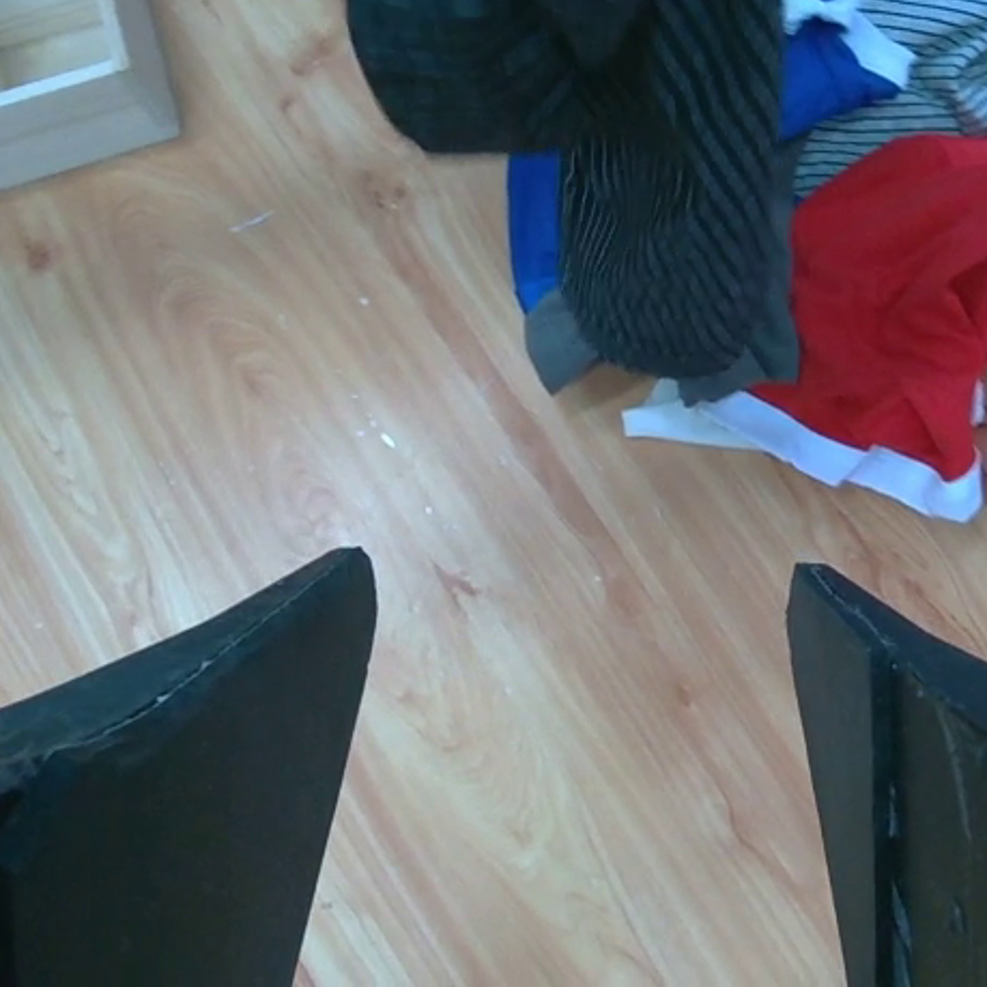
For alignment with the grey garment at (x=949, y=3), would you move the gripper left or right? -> right
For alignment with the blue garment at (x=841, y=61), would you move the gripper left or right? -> right
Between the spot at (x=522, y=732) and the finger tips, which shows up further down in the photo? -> The spot at (x=522, y=732).
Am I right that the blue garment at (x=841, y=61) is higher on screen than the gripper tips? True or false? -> True.
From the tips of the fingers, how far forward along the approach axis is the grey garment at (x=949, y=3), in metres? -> 0.360
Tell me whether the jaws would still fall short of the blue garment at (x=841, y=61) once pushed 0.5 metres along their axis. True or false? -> False.
